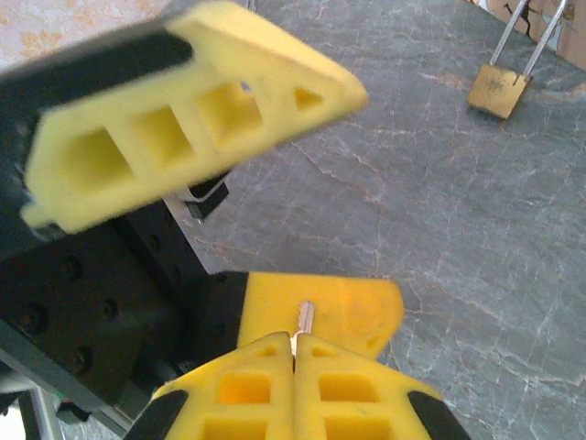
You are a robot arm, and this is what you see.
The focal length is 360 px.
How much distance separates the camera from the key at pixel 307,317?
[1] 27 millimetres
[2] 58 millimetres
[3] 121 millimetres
[3]
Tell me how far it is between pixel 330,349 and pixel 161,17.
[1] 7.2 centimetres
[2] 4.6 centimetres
[1]
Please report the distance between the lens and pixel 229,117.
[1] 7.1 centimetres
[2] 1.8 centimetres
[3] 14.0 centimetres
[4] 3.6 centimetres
[1]
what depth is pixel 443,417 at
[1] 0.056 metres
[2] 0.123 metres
[1]
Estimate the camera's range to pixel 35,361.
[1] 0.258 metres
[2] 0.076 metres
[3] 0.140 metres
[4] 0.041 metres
[2]
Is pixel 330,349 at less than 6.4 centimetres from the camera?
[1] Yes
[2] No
[2]
